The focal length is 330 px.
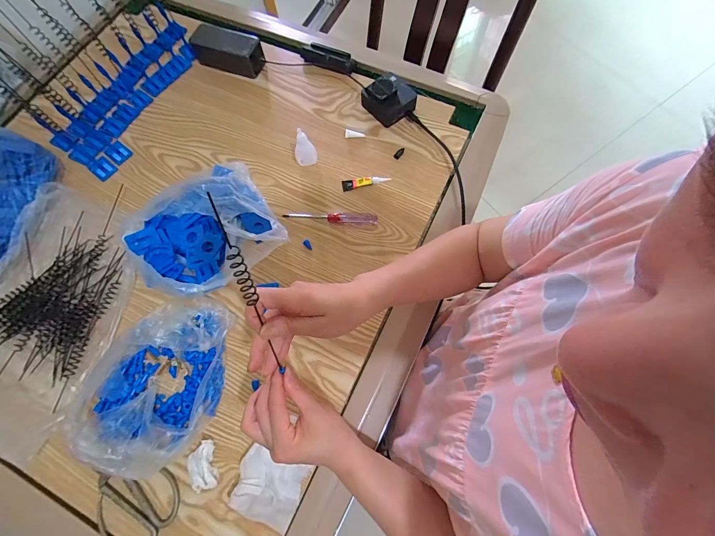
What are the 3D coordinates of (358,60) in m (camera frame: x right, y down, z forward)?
(0.002, -0.411, 0.653)

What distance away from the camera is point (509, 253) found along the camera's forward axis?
1.197 ft

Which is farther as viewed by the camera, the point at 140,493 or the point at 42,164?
the point at 42,164

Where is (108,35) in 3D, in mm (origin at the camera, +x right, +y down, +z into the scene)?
(-458, -427, 606)

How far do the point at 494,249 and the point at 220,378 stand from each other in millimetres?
403

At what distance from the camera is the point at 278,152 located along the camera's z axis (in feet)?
1.927

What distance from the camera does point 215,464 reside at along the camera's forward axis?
424mm

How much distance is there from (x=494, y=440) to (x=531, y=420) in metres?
0.037

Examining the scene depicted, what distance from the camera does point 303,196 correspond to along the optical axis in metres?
0.557

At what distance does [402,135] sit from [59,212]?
0.599m

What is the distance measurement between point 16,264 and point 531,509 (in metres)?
0.736

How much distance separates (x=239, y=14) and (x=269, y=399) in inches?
32.17

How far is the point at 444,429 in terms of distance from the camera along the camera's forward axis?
346mm

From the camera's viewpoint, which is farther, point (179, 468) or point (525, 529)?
point (179, 468)

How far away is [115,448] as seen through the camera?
0.383 metres

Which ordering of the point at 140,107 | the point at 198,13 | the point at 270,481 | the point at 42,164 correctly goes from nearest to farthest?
1. the point at 270,481
2. the point at 42,164
3. the point at 140,107
4. the point at 198,13

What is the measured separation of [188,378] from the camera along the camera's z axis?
458mm

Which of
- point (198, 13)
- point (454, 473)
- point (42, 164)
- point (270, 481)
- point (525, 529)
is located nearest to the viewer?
point (525, 529)

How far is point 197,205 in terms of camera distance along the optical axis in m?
0.514

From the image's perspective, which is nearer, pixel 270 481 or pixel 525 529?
pixel 525 529

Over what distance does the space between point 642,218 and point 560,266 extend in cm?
7.2

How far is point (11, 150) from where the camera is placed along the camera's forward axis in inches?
20.82

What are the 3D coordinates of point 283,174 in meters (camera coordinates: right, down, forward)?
(-0.129, -0.162, 0.573)
